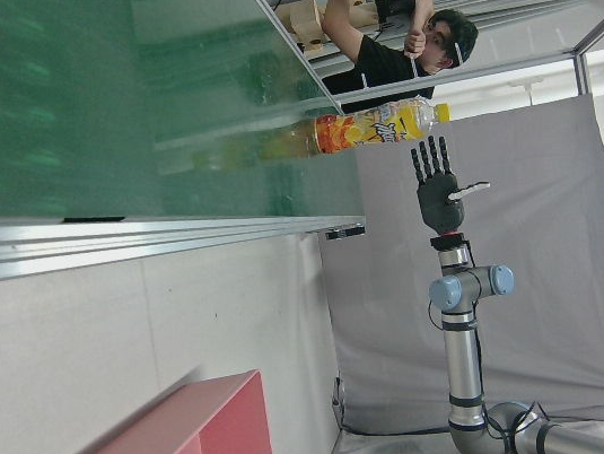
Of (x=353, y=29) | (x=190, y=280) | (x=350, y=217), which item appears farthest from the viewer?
(x=353, y=29)

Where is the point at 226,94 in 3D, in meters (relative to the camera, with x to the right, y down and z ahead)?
(-0.063, -0.110, 0.431)

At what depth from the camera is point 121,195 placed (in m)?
0.252

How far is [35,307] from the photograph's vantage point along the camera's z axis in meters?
0.468

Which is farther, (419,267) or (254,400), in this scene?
(419,267)

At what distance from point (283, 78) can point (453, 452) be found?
50.60 inches

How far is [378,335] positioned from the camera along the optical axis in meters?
1.751

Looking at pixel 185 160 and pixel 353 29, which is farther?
pixel 353 29

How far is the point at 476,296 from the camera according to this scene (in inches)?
49.50

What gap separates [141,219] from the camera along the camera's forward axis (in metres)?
0.266

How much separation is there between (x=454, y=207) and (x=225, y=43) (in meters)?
1.037

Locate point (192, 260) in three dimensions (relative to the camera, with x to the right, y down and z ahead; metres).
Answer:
(-0.166, 0.050, 0.795)

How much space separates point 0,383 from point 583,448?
1.197 metres

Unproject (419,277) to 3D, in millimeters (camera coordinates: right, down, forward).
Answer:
(384, 164, 1705)

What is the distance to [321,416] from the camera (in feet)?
4.741

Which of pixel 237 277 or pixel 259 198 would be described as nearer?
pixel 259 198

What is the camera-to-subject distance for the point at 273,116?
58.9cm

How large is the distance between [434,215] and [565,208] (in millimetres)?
517

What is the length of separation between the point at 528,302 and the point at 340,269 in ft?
1.997

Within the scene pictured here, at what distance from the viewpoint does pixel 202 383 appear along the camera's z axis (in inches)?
27.82

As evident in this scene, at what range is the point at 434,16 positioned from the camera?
2.061 meters

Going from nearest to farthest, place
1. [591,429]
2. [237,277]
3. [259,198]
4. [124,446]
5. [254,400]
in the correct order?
[259,198] < [124,446] < [254,400] < [237,277] < [591,429]

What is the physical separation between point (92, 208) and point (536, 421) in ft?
4.348
